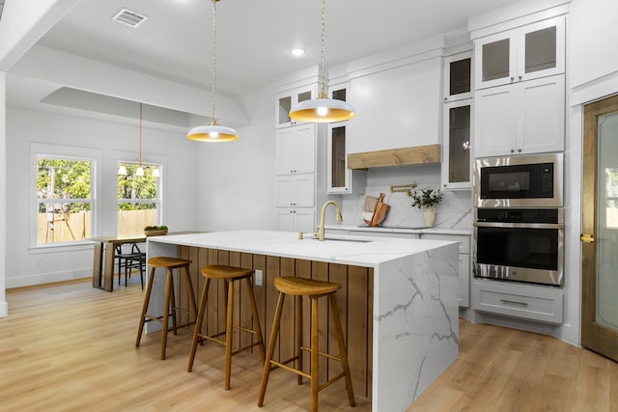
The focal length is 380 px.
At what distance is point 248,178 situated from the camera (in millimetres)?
6387

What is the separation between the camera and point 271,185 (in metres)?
6.00

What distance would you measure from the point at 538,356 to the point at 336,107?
2453 millimetres

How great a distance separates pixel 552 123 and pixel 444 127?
1.04m

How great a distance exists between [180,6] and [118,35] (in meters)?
1.01

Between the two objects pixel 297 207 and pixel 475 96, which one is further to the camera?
pixel 297 207

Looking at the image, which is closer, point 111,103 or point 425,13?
point 425,13

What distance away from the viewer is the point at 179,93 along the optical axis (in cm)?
535

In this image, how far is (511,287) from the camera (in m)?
3.50

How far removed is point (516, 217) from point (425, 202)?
1136 millimetres

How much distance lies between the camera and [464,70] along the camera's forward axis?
13.1ft

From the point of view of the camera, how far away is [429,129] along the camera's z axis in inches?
163

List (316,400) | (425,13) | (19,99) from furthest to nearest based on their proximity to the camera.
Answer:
(19,99)
(425,13)
(316,400)

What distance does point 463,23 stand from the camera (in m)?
3.80

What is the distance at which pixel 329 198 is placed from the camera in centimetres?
520

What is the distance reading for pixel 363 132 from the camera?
4.68m

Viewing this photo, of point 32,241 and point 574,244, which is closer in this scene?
point 574,244

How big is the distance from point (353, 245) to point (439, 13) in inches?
97.9

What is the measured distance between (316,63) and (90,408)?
4.22 meters

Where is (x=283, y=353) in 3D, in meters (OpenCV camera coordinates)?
(-0.19, 1.08, 2.79)

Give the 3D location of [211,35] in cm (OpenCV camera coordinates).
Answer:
(-102, -179, 402)

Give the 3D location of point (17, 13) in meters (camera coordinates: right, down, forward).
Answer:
(-2.41, -1.59, 3.17)

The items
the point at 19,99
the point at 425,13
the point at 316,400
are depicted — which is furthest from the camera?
the point at 19,99
